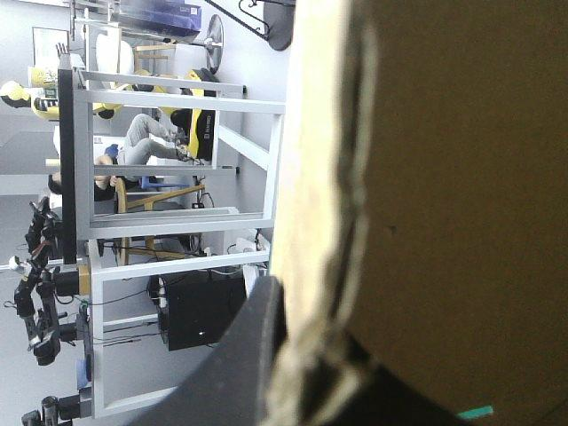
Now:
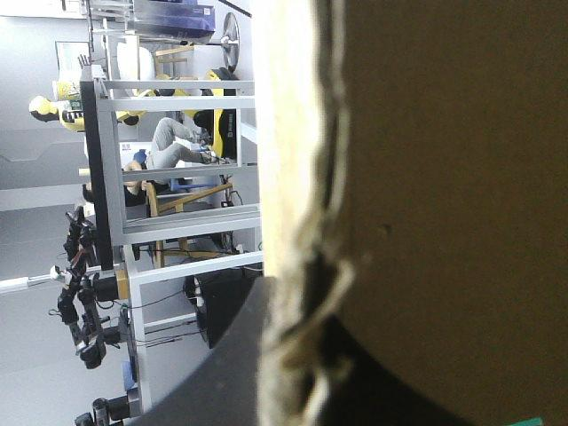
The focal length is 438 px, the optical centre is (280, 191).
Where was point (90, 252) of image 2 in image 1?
[53, 245]
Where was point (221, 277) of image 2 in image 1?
[187, 278]
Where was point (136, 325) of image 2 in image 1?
[95, 322]
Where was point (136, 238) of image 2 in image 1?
[102, 233]
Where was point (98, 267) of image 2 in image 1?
[60, 261]
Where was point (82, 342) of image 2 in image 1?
[36, 337]
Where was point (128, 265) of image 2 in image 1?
[92, 261]
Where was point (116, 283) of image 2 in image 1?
[78, 278]
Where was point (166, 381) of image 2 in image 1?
[121, 382]
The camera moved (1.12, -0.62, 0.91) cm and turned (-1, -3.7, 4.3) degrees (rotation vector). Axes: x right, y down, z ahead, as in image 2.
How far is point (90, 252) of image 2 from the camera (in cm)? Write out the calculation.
In image 1: (53, 245)
Lens distortion: small
With the camera's turn undone = (53, 245) rotated by (1, 3.7, -4.3) degrees = (92, 251)
Parallax in x = 92 - 90 = 2 px, too small to triangulate
Depth ~ 227.7 cm
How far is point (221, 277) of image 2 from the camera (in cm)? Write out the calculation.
In image 1: (187, 278)
Lens distortion: small
With the camera's turn undone = (187, 278) rotated by (1, 3.7, -4.3) degrees = (223, 275)
Parallax in x = 223 - 221 = 2 px, too small to triangulate
Depth ~ 262.1 cm
